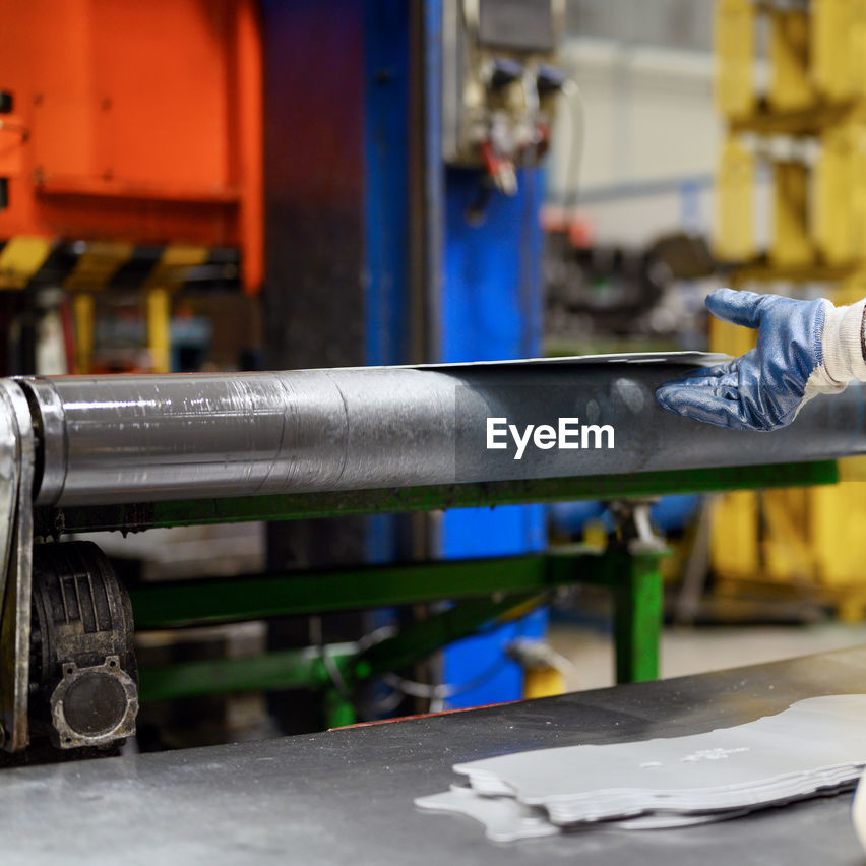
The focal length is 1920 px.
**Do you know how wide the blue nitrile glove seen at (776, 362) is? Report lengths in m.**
About 0.121 m, judging by the image.

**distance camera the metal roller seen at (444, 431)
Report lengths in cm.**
The depth is 167.5 cm.

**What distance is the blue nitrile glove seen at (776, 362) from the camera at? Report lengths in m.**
Approximately 1.710 m.

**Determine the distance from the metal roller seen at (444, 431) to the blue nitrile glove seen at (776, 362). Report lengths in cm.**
About 30.0 cm, straight-line.

